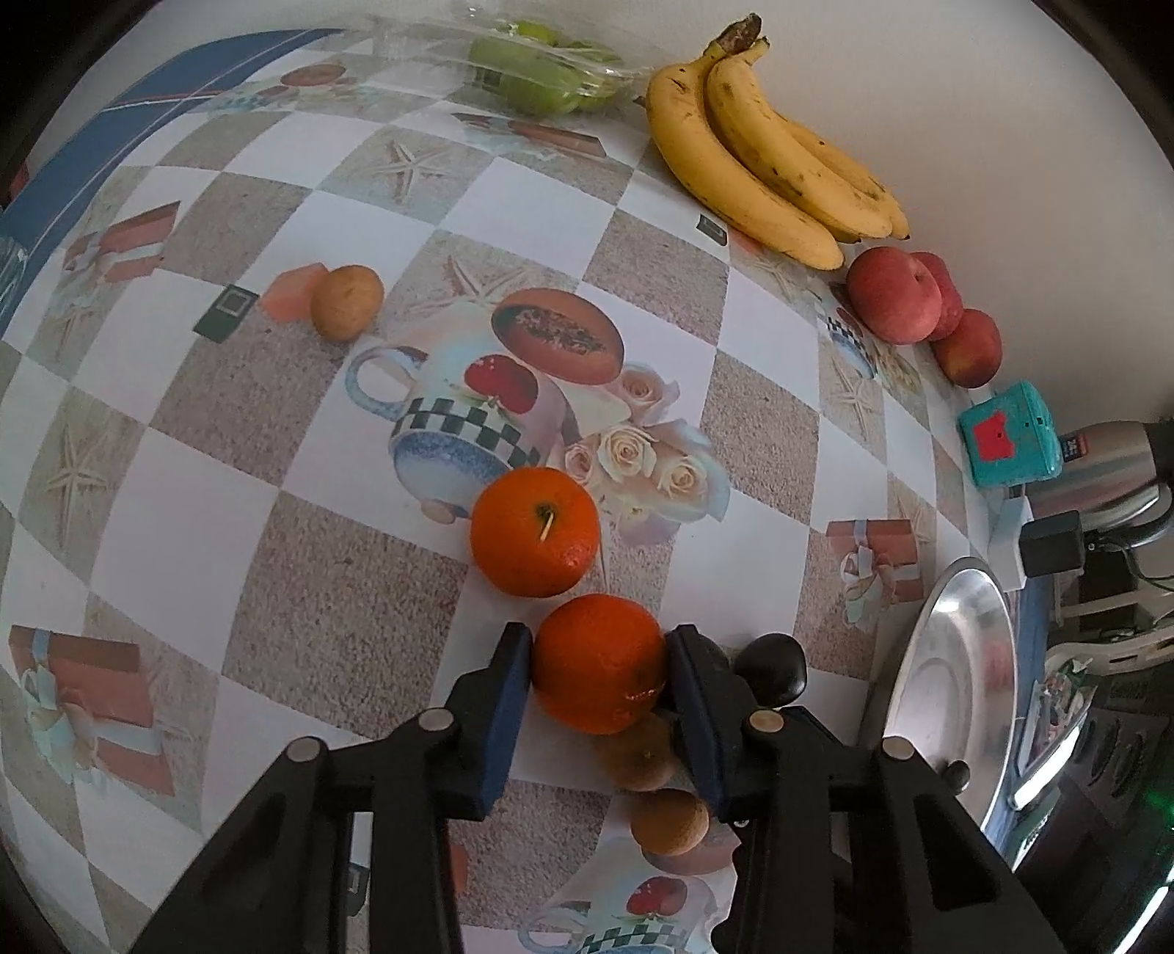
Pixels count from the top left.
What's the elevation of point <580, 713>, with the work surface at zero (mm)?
About 27 millimetres
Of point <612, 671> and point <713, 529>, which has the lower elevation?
Point <713, 529>
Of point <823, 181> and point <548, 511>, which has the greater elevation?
Point <823, 181>
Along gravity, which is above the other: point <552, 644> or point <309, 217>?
Point <552, 644>
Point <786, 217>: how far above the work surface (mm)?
About 26 millimetres
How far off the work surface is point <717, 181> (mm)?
About 20 millimetres
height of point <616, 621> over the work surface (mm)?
About 31 millimetres
